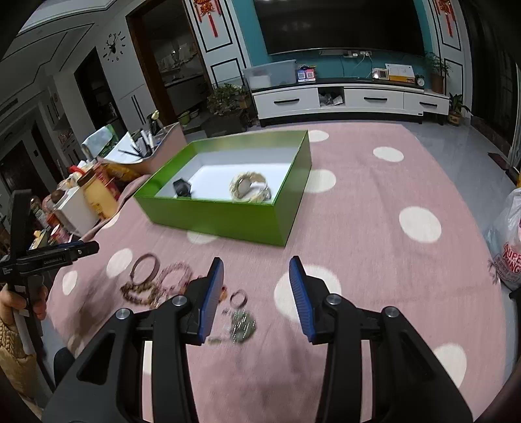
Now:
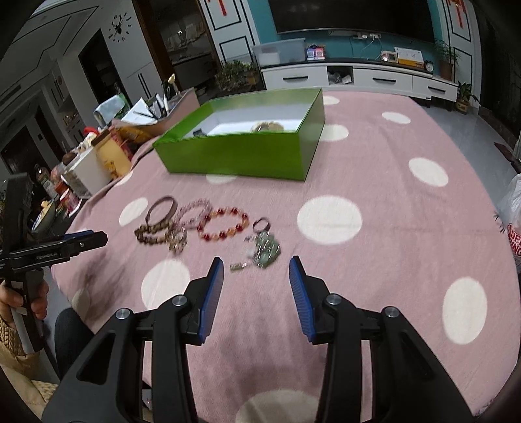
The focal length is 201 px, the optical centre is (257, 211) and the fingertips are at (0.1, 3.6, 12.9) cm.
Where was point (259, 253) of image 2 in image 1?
[234, 331]
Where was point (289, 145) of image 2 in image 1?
[267, 214]
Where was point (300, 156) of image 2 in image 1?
[278, 225]
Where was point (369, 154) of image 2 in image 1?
[356, 208]
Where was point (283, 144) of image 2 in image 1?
[262, 213]
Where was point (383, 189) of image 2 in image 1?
[368, 254]
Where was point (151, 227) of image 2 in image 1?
[136, 286]
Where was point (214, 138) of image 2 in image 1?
[190, 201]
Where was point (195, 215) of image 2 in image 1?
[175, 281]
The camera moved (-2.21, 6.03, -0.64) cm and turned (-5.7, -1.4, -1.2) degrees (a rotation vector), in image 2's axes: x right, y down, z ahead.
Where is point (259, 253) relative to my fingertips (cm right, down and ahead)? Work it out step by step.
Same point in image 1: (234, 331)
Lens distortion: too large to triangulate
Depth: about 20.1 cm
Right of the camera = (x - centre x) * depth / focal length = (259 - 257) * 20.1 / 201 = 0.2 cm
Down from the camera = (y - centre y) * depth / focal length = (253 - 211) * 20.1 / 201 = 4.2 cm
From the fingertips = (right, down, depth) - fingertips = (0.2, 4.2, 20.1) - (0.1, 3.6, 12.9) = (0.1, 0.6, 7.2) cm
Would the fingertips close on that exact spot? no
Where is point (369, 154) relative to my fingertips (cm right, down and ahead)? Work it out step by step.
Same point in image 1: (356, 208)
Lens distortion: too large to triangulate
Depth: about 26.6 cm
Right of the camera: about 17.2 cm
Down from the camera: about -8.7 cm
From the fingertips = (right, down, depth) - fingertips = (17.2, -8.7, 26.6) - (0.1, 3.6, 12.9) = (17.1, -12.3, 13.7) cm
Would the fingertips close on that exact spot? no
